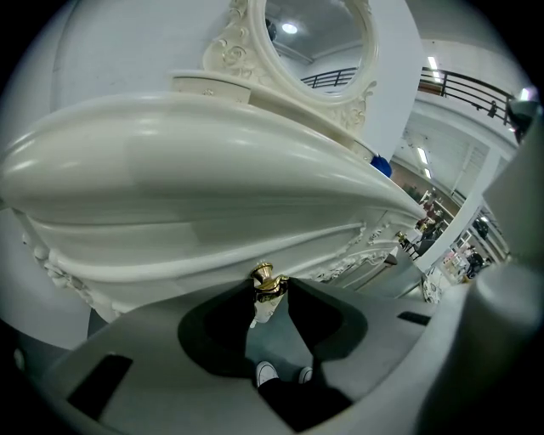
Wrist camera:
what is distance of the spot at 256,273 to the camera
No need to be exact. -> 10 cm
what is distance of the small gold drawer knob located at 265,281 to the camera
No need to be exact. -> 10 cm
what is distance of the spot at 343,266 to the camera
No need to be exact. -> 24 cm
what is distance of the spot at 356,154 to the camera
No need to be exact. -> 40 cm
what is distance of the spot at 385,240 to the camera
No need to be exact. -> 27 cm
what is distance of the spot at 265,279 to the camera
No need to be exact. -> 10 cm
